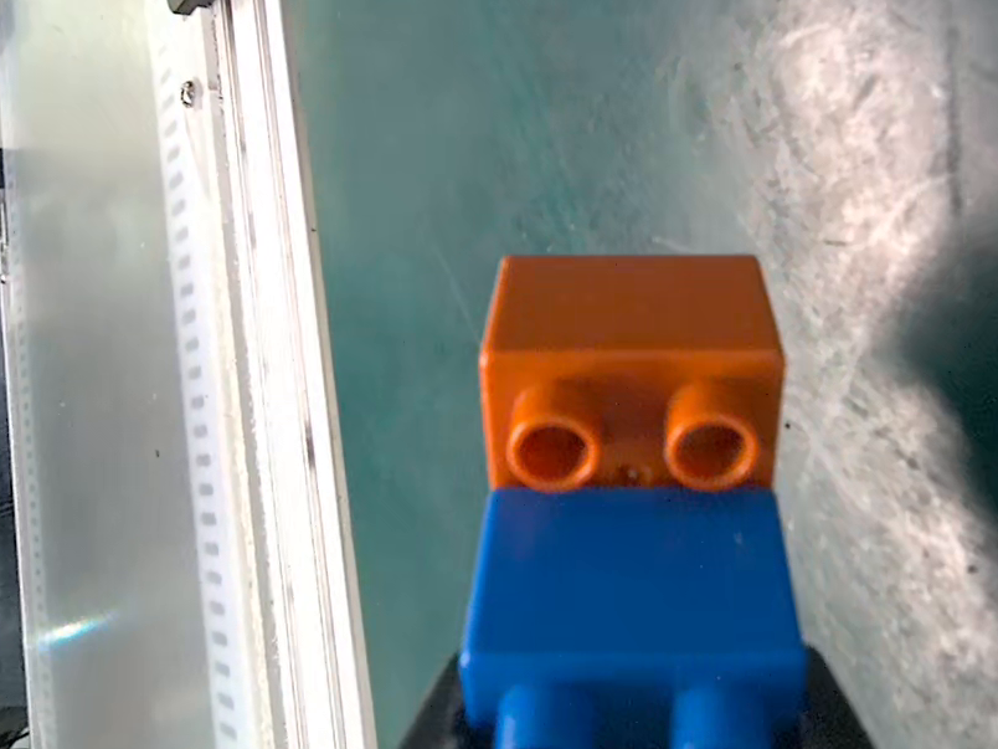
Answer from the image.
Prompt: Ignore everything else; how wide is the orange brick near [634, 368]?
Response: about 3.1 centimetres

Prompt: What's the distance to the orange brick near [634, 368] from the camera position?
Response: about 8.5 centimetres

